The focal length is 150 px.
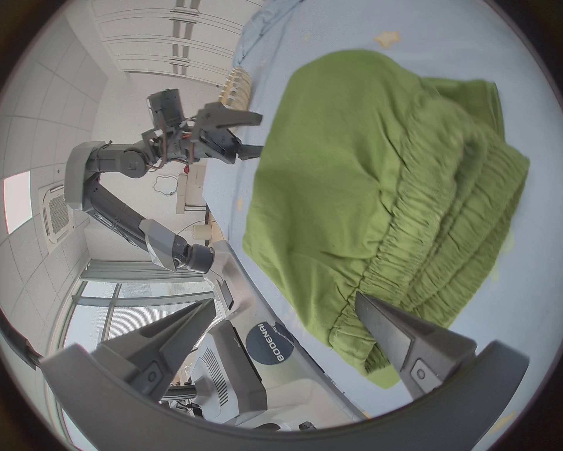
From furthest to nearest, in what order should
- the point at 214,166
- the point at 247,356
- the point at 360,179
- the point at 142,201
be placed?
the point at 142,201 → the point at 214,166 → the point at 247,356 → the point at 360,179

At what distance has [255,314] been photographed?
0.849ft

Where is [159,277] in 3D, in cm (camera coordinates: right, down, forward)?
(-245.0, 104.6, 249.1)

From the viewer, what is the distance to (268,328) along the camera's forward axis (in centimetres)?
23.2

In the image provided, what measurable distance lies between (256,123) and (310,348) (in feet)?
0.961

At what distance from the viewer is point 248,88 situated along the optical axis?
1.131ft

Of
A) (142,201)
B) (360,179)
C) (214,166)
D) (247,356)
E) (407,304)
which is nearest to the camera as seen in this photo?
(407,304)

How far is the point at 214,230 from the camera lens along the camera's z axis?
3191 millimetres

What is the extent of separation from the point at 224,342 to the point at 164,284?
3428 mm

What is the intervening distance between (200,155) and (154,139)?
0.335ft

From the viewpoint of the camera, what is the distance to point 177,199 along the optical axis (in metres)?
2.835

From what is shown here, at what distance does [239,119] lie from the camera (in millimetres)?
147

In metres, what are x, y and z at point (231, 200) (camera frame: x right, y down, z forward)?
(-0.150, -0.078, 0.449)

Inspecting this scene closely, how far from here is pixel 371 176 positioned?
108mm

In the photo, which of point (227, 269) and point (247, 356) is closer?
point (247, 356)

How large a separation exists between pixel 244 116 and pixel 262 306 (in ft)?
1.017

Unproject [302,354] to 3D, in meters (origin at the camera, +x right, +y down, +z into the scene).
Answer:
(0.033, 0.195, 0.188)

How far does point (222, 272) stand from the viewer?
41.0cm

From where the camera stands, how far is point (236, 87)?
12.28 inches

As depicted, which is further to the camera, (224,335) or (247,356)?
(224,335)

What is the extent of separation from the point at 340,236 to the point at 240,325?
23.3 centimetres

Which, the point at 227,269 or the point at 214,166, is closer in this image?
the point at 227,269

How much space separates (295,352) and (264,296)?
0.120m
